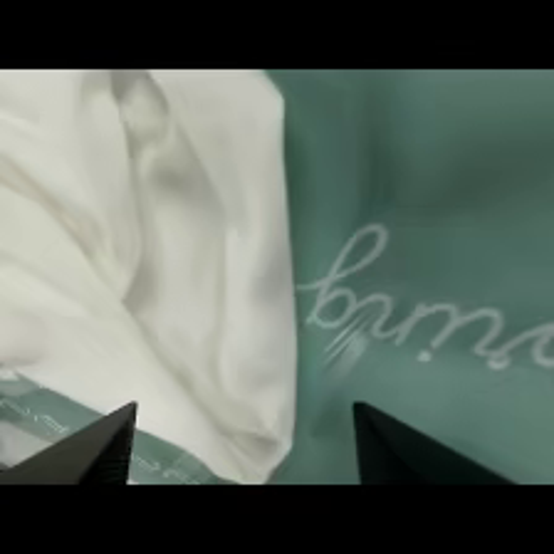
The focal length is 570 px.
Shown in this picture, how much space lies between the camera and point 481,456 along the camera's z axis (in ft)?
0.587

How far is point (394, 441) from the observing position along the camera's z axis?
0.524 feet

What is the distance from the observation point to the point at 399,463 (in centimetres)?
15.5

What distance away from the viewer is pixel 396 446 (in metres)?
0.157

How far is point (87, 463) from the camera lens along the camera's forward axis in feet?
0.483

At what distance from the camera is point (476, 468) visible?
140 millimetres

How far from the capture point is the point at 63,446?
15.4 centimetres

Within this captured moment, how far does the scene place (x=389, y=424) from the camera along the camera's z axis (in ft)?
0.567
